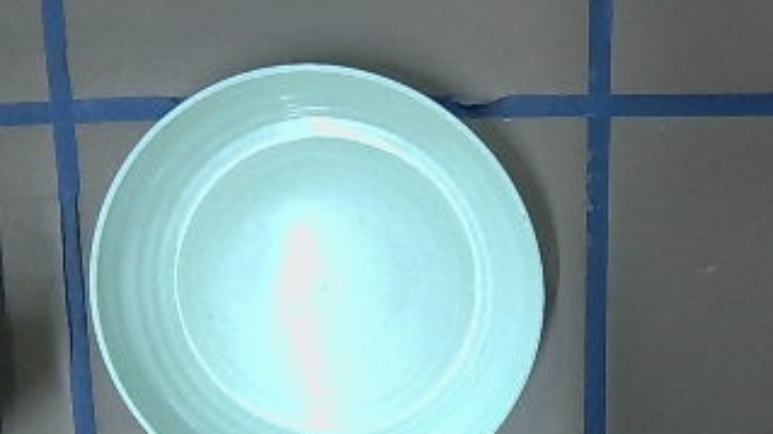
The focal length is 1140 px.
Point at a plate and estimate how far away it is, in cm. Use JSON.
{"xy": [318, 267], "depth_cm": 50.9}
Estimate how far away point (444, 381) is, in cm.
51.7
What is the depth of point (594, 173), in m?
0.505
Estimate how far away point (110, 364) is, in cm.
49.7
